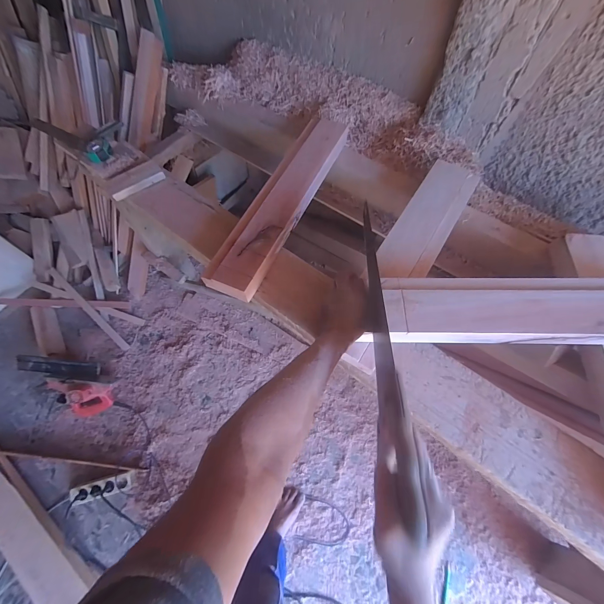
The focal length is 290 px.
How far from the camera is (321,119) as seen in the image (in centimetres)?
83.4

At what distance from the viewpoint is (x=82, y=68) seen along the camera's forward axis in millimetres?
1059

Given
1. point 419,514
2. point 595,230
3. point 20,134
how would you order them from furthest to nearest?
point 20,134
point 595,230
point 419,514

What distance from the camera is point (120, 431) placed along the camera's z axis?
112.1cm

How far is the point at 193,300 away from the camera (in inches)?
53.72

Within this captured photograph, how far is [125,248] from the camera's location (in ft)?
4.45

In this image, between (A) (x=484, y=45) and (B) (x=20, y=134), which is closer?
(A) (x=484, y=45)

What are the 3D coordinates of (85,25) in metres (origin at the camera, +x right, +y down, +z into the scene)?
(-0.737, -0.939, 0.991)

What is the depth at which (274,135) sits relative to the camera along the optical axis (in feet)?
2.97

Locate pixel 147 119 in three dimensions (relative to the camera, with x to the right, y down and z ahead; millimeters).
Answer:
(-562, -667, 1063)

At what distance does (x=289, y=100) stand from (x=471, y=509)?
151.4cm

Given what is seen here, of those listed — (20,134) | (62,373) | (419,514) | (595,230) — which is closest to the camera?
(419,514)

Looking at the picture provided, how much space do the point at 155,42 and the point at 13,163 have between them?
98.1cm

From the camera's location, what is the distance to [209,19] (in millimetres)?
1013

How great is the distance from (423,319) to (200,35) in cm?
127.1

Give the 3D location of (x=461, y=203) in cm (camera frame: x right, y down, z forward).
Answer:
(37.1, -23.0, 67.9)

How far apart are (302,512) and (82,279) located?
1411mm

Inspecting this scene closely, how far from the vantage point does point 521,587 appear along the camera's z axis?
92.5 cm

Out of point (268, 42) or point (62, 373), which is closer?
point (268, 42)

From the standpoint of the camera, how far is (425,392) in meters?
0.54

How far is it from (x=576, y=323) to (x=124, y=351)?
1.46 meters

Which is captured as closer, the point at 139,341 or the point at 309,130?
the point at 309,130

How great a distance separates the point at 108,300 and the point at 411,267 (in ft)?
4.47
